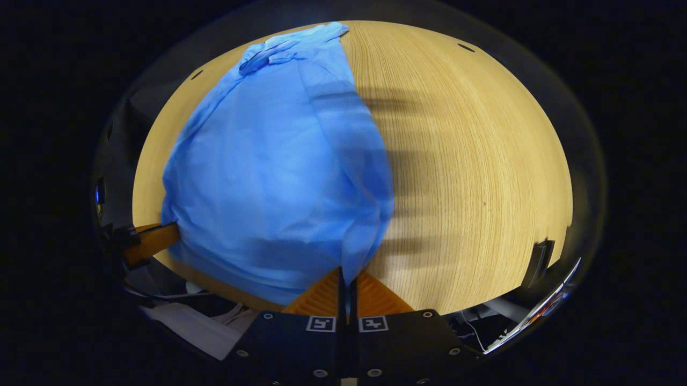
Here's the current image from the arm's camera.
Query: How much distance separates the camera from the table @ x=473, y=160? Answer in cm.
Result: Maybe 13.2 centimeters.
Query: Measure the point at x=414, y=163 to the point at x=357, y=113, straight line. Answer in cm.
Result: Around 7.3 centimeters, point to point.
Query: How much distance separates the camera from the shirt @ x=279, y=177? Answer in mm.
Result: I'd estimate 141 millimeters.
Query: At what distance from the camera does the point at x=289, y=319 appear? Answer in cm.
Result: The depth is 6.0 centimeters.
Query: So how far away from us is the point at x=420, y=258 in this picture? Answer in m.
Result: Somewhere near 0.127 meters.
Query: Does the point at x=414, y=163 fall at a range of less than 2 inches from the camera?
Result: No.
